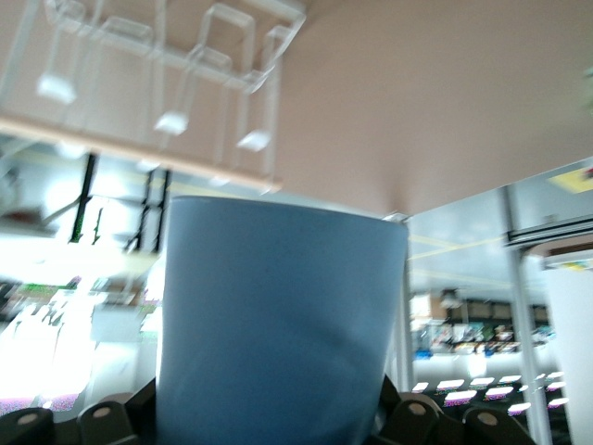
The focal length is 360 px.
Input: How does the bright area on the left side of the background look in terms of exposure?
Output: It is overexposed and washed out to white.
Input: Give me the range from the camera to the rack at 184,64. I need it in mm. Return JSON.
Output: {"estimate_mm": 436}
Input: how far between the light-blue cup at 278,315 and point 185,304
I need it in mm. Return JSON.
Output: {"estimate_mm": 25}
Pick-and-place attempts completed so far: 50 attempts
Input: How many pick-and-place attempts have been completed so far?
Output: 50 attempts have been completed so far.
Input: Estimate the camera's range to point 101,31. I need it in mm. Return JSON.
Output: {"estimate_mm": 390}
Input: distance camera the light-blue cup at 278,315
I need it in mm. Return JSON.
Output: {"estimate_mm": 84}
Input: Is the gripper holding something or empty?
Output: Holding something
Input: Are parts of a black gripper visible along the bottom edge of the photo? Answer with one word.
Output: Yes
